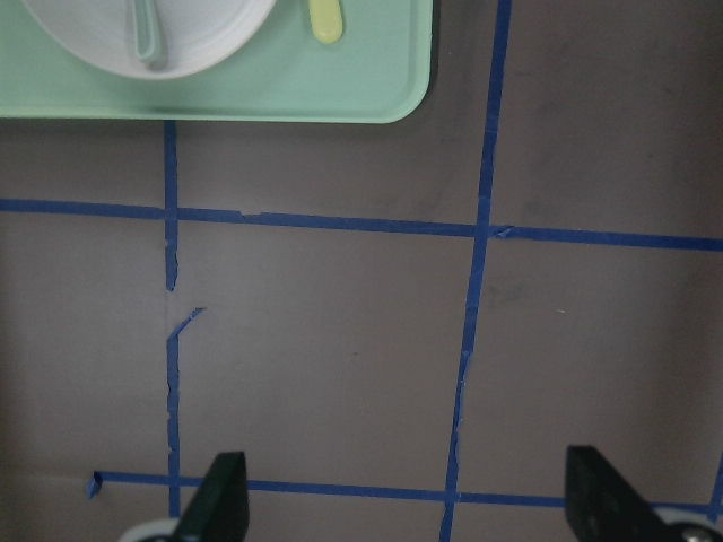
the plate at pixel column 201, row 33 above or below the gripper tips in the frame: Above
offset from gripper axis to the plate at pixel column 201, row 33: Left: 13.0 cm; up: 20.6 cm
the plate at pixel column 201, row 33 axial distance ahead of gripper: 23.6 cm
